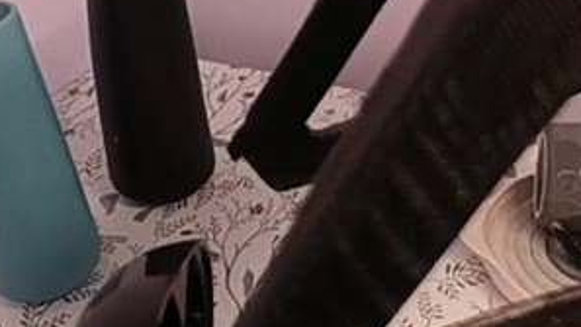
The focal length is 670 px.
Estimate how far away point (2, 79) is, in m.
0.39
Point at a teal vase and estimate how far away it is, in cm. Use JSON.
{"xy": [14, 177], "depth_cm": 42.0}
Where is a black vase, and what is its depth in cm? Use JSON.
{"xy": [155, 122], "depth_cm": 53.8}
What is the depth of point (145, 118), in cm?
53.4
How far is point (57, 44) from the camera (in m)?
0.75
